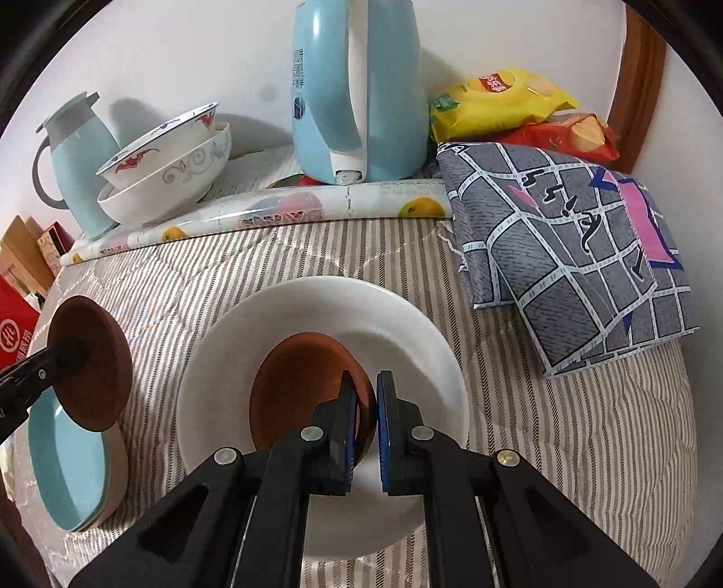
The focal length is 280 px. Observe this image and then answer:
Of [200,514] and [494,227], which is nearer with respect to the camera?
[200,514]

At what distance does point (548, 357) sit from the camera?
0.411ft

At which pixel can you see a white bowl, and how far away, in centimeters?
[407, 326], 12.1 centimeters

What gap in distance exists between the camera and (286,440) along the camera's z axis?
73mm

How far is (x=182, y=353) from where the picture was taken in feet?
0.575

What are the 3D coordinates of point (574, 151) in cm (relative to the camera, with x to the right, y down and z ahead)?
(19.7, -14.9, 17.8)

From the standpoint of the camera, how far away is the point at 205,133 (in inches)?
8.97

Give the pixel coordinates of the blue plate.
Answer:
(63, 462)

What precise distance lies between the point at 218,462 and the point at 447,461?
6.3 centimetres

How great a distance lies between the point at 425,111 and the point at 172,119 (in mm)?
361

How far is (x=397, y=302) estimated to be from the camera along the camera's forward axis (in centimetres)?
12.1

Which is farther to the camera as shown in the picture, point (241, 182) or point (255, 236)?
point (241, 182)

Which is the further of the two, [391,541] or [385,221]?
[385,221]

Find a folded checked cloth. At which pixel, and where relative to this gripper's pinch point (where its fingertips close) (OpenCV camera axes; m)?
[565,240], offset (0.141, -0.085, 0.030)

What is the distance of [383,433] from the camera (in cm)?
8.2

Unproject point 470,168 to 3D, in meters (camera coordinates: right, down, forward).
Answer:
(0.071, -0.096, 0.165)

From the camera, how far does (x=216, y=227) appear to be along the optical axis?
0.747ft

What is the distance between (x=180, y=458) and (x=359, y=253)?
0.203 m

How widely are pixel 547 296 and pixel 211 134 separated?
36.0cm

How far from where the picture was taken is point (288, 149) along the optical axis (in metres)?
0.333
